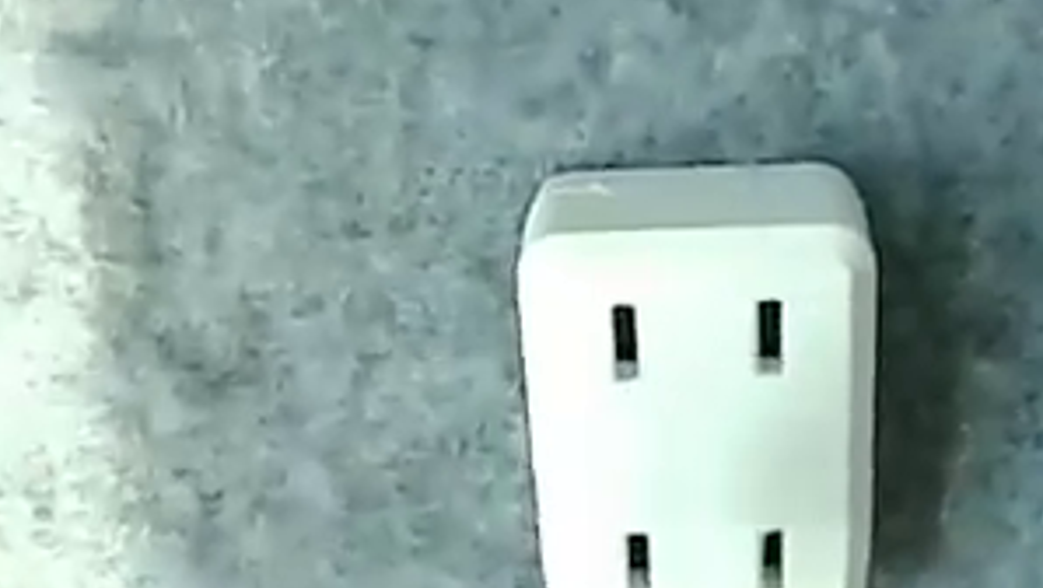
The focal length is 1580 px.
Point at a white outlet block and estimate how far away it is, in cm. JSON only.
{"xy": [698, 435], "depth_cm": 13.6}
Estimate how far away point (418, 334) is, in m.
0.151
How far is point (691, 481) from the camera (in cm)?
13.8
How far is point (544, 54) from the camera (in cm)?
14.0
